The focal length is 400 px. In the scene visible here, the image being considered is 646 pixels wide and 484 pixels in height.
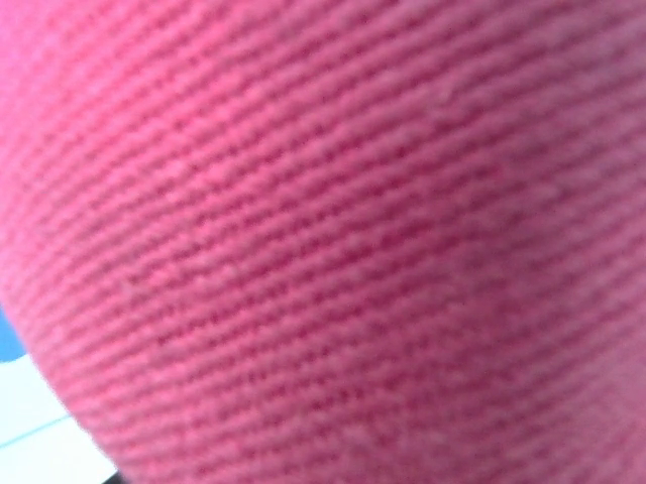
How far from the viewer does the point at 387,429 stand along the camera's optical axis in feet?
0.133

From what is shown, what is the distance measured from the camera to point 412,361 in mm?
40

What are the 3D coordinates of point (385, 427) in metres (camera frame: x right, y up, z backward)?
(0.006, -0.019, -0.040)

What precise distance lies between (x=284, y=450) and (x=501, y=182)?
1.36 inches

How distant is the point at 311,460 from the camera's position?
41 millimetres

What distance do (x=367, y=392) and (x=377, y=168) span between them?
2.2 cm

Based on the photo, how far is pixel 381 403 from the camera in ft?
0.132

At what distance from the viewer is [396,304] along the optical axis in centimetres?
3.9

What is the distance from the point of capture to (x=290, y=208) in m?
0.038

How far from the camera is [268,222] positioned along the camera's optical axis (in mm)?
38

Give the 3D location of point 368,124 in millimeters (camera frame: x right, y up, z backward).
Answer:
(4, 11, -36)

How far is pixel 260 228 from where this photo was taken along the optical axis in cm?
3.8

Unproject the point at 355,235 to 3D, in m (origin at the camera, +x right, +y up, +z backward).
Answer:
(0.003, 0.001, -0.038)

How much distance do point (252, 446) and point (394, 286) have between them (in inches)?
0.89

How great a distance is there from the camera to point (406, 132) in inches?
1.43
